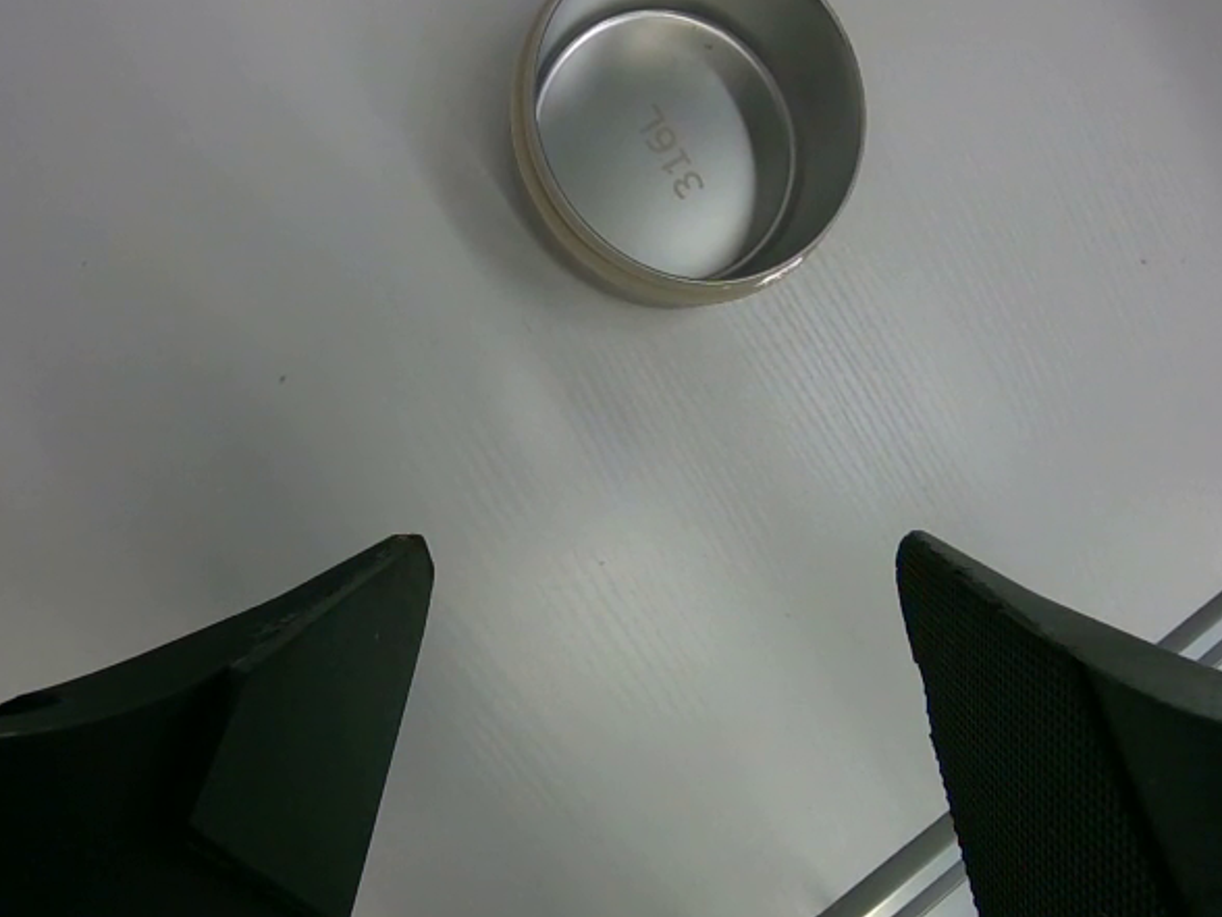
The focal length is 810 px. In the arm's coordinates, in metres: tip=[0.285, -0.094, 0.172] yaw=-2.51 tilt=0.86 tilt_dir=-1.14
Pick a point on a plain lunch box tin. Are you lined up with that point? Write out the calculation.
Plain lunch box tin: at (695, 127)
Spot straight below the gripper: (567, 489)
Error right in the image ~ 0.047 m
Error up in the image ~ 0.133 m
Image right, in the arm's axes = (cos(yaw), sin(yaw)) = (cos(-2.51), sin(-2.51)) = (-0.807, -0.590)
Image up, in the arm's axes = (-sin(yaw), cos(yaw)) = (0.590, -0.807)
Move = error right * image right + error up * image up = 0.047 * (-0.807, -0.590) + 0.133 * (0.590, -0.807) = (0.041, -0.135) m
Target = tip + move = (0.285, -0.094) + (0.041, -0.135) = (0.326, -0.229) m
Distance to move = sqrt(0.041**2 + (-0.135)**2) = 0.141 m
Lined up (within 0.02 m)? 0.141 >= 0.02, so no
